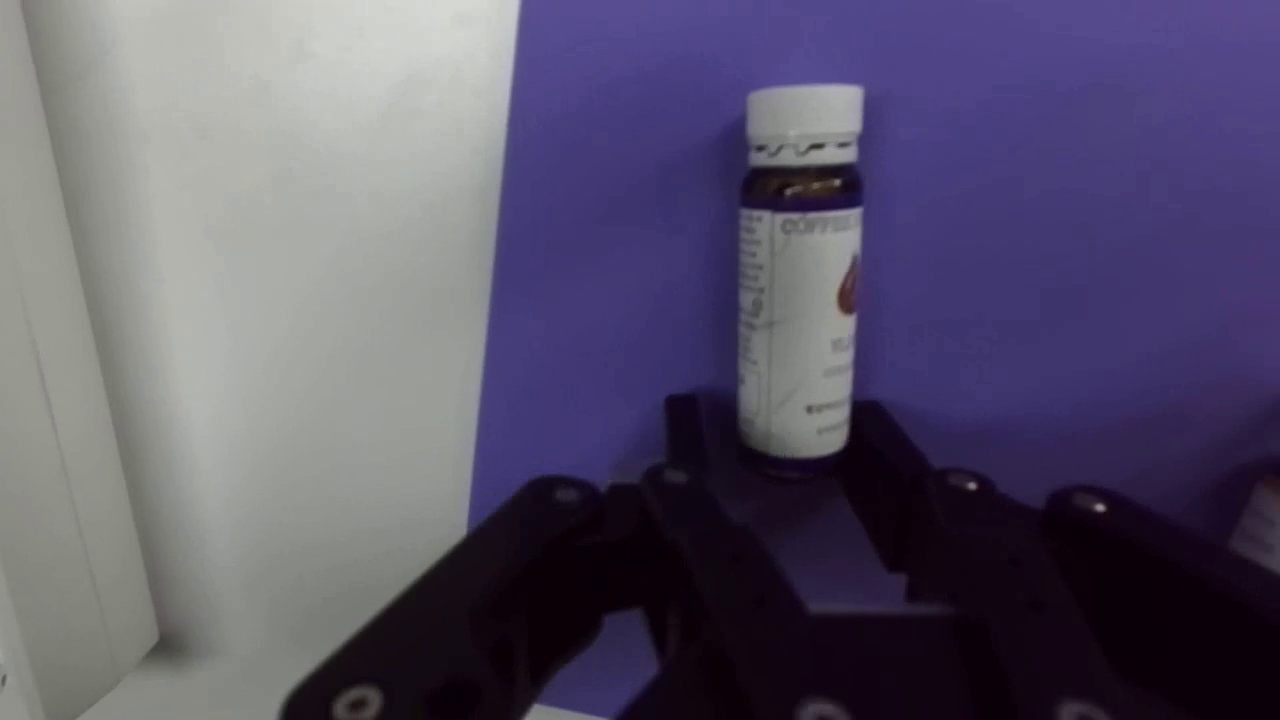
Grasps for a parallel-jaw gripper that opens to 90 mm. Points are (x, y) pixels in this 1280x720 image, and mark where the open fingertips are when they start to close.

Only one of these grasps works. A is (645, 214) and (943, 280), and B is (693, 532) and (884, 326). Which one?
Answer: A

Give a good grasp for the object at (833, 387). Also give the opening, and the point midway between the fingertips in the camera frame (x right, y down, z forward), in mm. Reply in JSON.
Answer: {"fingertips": [[687, 288], [901, 284]], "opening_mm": 46, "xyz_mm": [33, -17, 162]}

